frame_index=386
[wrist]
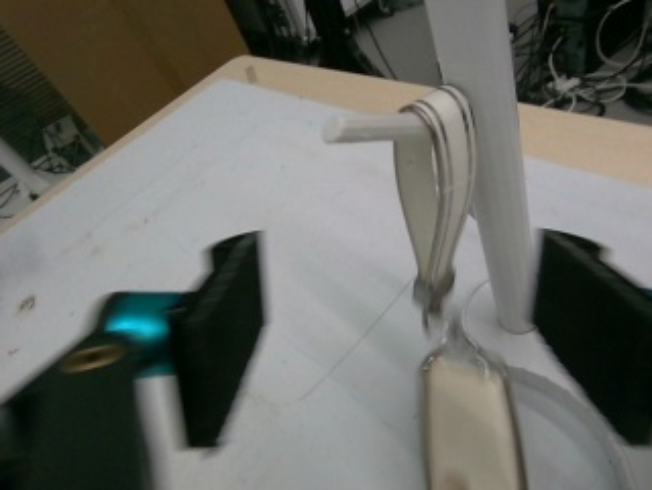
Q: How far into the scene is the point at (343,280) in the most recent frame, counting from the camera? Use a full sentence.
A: The camera is separated from the point at (343,280) in the most recent frame by 0.291 meters.
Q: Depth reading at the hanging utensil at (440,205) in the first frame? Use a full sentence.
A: The distance from the camera to the hanging utensil at (440,205) in the first frame is 0.128 meters.
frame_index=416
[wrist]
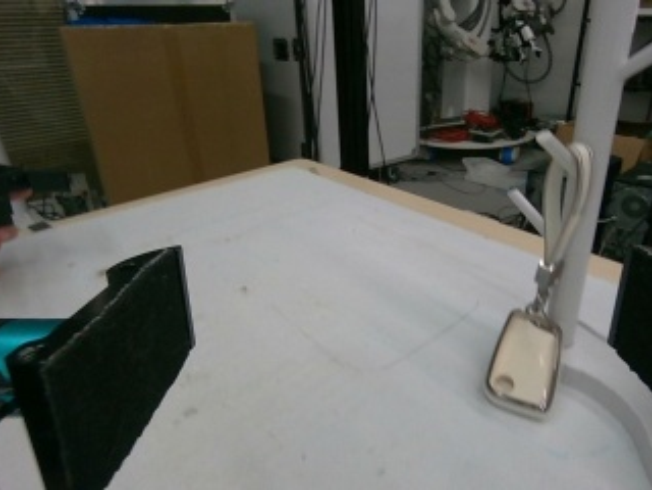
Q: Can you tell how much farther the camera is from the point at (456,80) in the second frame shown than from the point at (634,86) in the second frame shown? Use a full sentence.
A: Seen from the camera, the point at (456,80) in the second frame shown lies further off than the point at (634,86) in the second frame shown by about 0.562 meters.
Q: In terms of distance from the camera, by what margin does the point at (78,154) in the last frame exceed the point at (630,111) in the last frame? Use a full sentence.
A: The depth gap between the point at (630,111) in the last frame and the farther point at (78,154) in the last frame is 0.455 meters.
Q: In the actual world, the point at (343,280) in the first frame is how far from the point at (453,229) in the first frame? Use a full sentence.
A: The distance separating the point at (343,280) in the first frame and the point at (453,229) in the first frame is roughly 0.165 meters.
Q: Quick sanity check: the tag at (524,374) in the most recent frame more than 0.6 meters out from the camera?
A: No.
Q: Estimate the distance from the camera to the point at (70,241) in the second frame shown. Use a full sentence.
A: The point at (70,241) in the second frame shown is at a depth of 0.549 meters.
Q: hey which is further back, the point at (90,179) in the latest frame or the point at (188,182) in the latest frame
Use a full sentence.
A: Comparing how far the point at (90,179) in the latest frame and the point at (188,182) in the latest frame are from the camera, the farther is the point at (90,179) in the latest frame.
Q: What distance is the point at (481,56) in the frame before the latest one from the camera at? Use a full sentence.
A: The distance from the camera to the point at (481,56) in the frame before the latest one is 0.118 meters.
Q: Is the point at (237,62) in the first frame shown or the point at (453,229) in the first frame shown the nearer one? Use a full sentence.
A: Of the point at (237,62) in the first frame shown and the point at (453,229) in the first frame shown, the lower depth value goes to the point at (453,229) in the first frame shown.
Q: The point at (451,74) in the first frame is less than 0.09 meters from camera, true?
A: No.
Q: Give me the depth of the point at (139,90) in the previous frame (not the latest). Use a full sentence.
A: The z-distance from the camera to the point at (139,90) in the previous frame (not the latest) is 1.958 meters.
